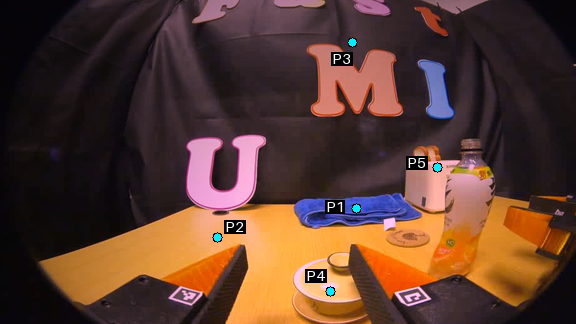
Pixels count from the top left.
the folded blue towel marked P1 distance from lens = 0.515 metres
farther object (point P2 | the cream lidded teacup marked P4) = Point P2
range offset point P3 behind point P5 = 0.217 metres
